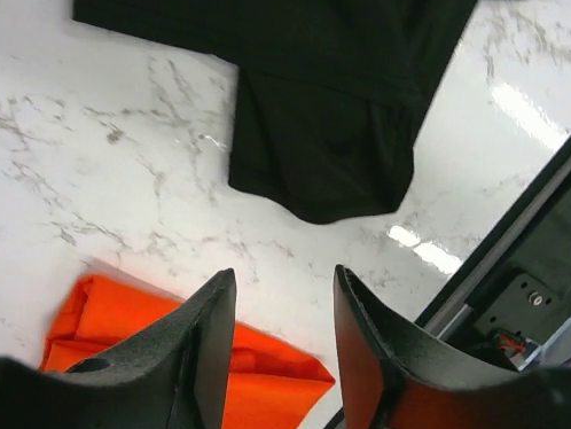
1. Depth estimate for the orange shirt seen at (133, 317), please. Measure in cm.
I'd estimate 29.4cm.
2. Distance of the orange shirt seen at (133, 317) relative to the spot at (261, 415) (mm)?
Roughly 136mm in a straight line.
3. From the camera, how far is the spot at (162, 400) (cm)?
I'd estimate 6.3cm.
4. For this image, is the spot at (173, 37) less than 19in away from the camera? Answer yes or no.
Yes
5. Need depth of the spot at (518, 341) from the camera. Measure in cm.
That's 41.5cm.
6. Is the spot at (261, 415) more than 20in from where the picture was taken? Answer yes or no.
No
